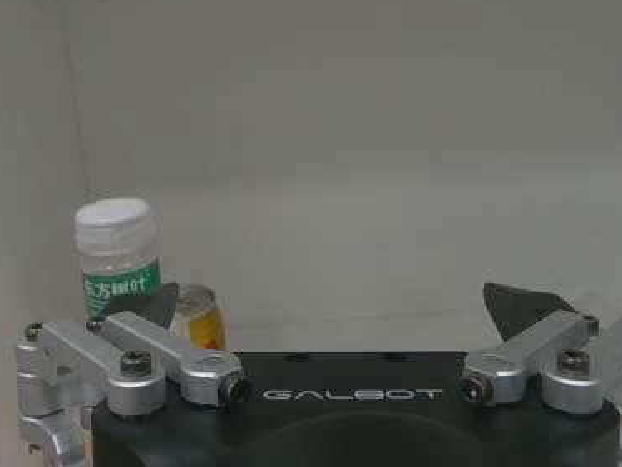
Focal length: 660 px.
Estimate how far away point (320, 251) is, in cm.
60.2
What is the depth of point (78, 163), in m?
0.57
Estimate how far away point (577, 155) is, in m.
0.58
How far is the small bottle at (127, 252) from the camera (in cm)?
32.6
